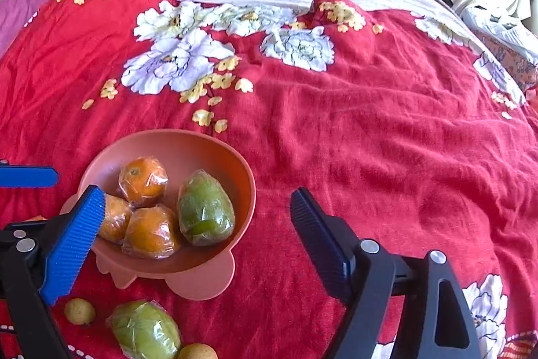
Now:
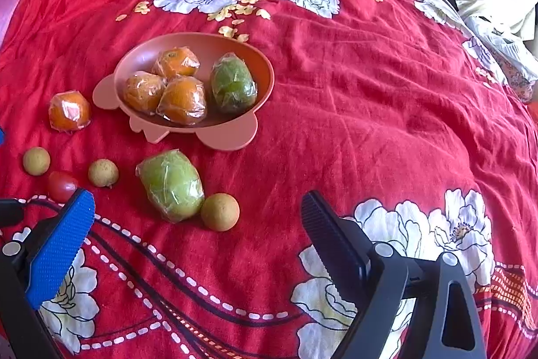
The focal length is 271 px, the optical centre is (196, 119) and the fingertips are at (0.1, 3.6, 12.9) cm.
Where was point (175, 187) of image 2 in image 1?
[144, 349]
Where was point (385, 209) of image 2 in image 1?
[380, 344]
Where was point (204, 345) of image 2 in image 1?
out of view
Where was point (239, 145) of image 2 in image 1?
[213, 294]
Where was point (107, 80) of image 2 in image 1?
[71, 201]
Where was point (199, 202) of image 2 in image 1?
[173, 355]
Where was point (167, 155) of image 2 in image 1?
[134, 313]
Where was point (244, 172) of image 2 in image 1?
[223, 318]
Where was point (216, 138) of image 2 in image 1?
[187, 286]
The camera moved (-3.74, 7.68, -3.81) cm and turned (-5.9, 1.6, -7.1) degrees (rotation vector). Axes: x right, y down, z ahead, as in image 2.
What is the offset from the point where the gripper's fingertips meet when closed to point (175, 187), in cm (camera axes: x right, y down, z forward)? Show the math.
In image 1: (144, 349)
Lens distortion: too large to triangulate
Depth ≈ 16.6 cm
Right of the camera = (x - centre x) * depth / focal length = (175 - 196) * 16.6 / 271 = -1.3 cm
Down from the camera = (y - centre y) * depth / focal length = (187 - 119) * 16.6 / 271 = 4.2 cm
Offset = (right, down, depth) - fingertips = (-1.3, 4.2, 16.6) - (0.1, 3.6, 12.9) = (-1.4, 0.6, 3.7) cm
Would the fingertips close on that exact spot? no
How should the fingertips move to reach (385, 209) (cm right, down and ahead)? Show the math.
In image 1: (380, 344)
Lens distortion: too large to triangulate
Depth ≈ 14.5 cm
Right of the camera ≈ 12.9 cm
Down from the camera ≈ 6.2 cm
Offset = (right, down, depth) - fingertips = (12.9, 6.2, 14.5) - (0.1, 3.6, 12.9) = (12.8, 2.6, 1.6) cm
Would the fingertips close on that exact spot? no
